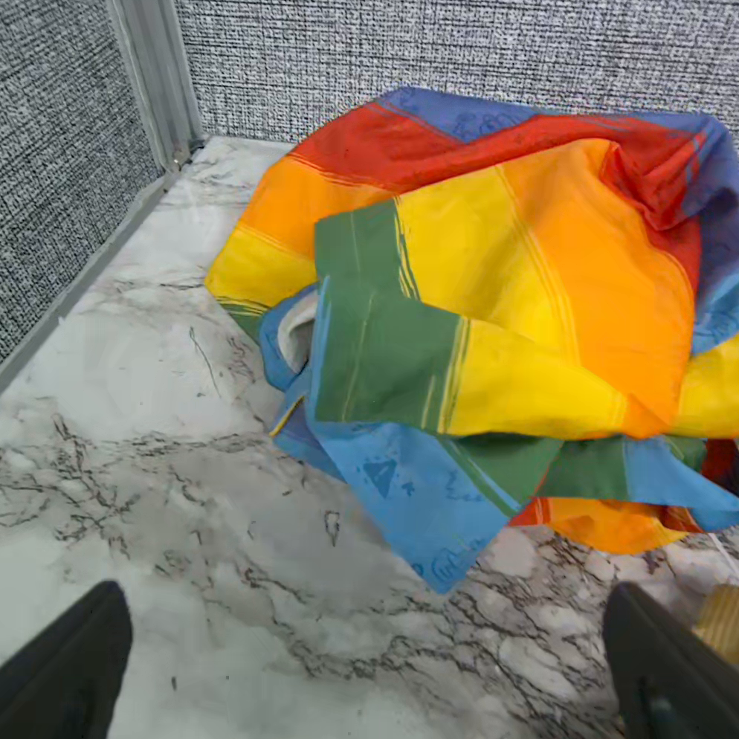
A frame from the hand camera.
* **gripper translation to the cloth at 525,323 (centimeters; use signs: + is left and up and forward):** [-6.4, +0.2, +10.7]
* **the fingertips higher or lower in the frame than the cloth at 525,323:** lower
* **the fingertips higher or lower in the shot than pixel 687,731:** higher
